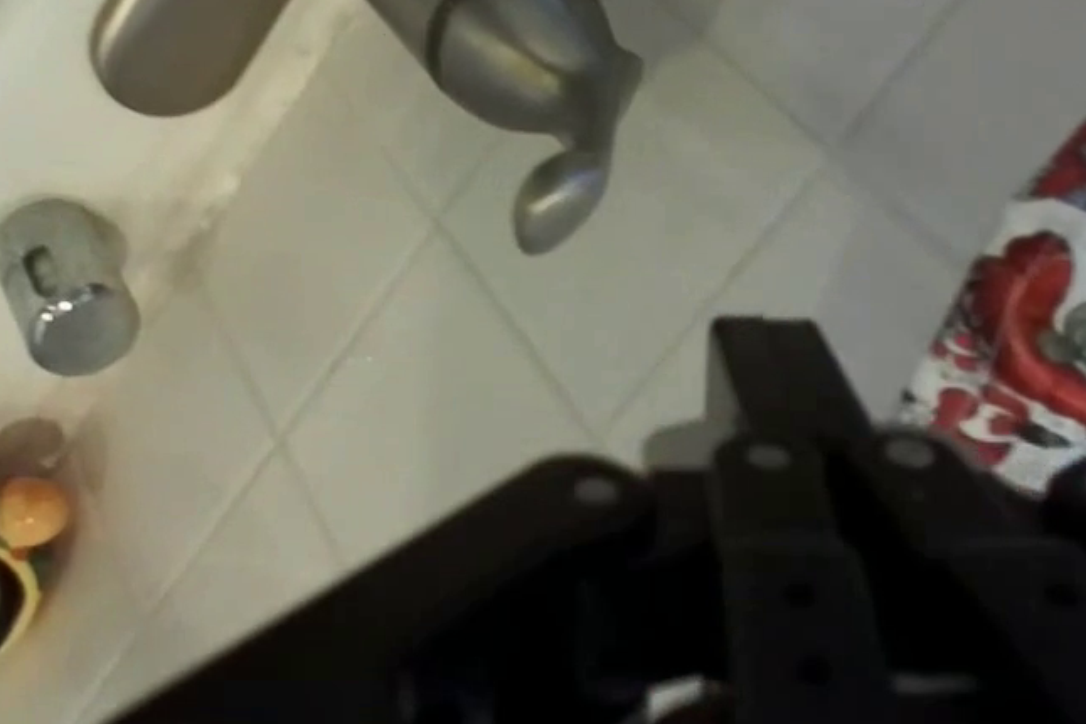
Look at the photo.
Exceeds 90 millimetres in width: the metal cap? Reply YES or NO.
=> NO
